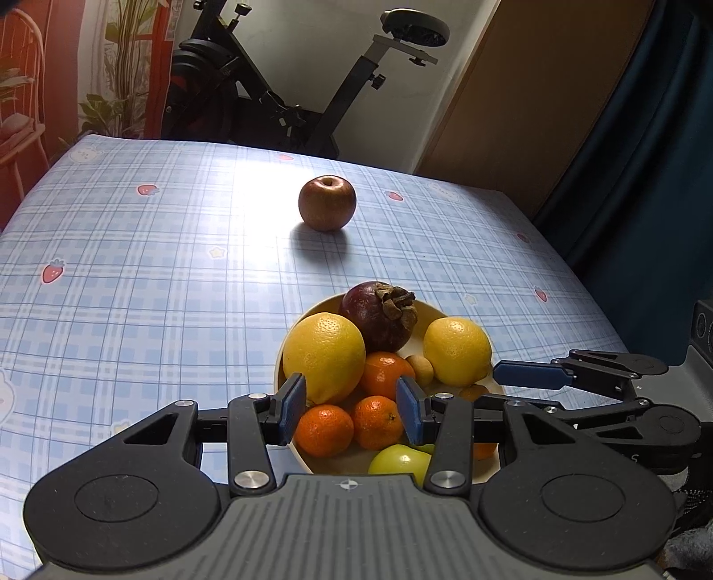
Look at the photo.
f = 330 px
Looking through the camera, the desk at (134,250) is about 270 mm away.
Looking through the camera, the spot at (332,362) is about 204 mm away.
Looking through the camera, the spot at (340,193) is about 338 mm away.
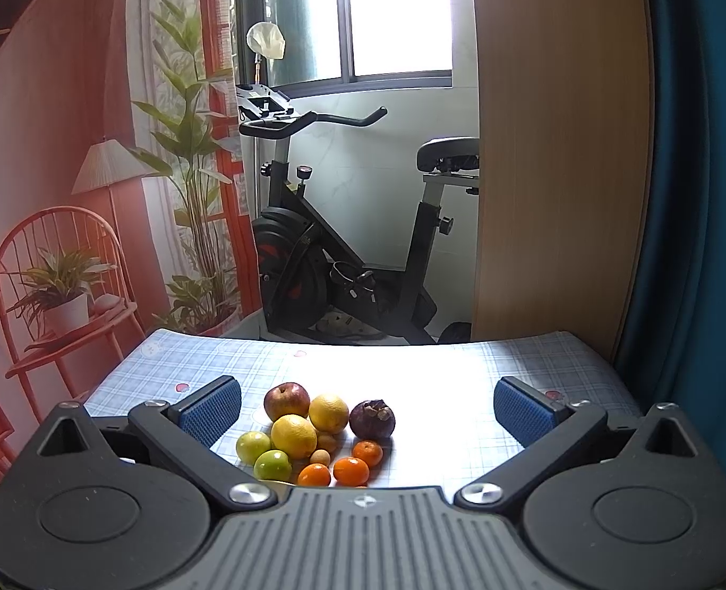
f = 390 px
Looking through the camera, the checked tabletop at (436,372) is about 645 mm away.
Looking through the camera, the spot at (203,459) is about 67 mm away.
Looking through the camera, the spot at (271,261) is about 1496 mm away.
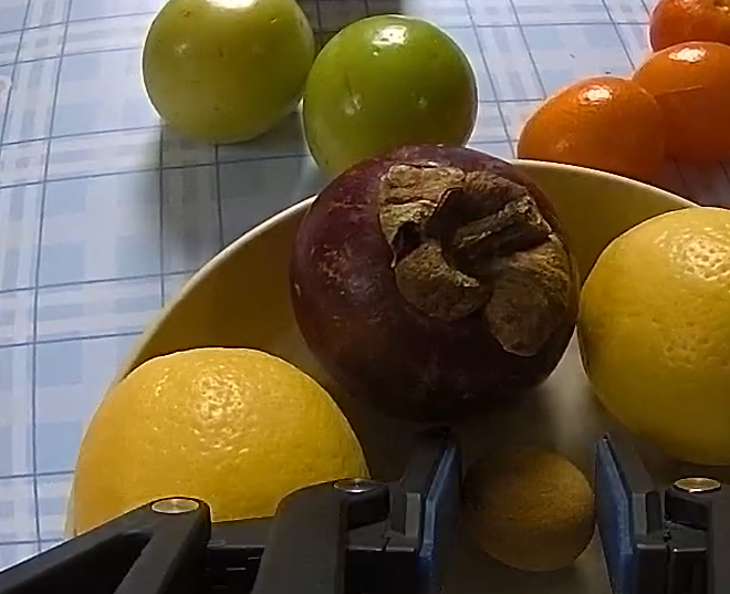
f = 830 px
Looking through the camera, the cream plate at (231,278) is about 183 mm away.
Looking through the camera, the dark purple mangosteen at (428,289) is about 148 mm away.
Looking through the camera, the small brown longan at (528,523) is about 142 mm away.
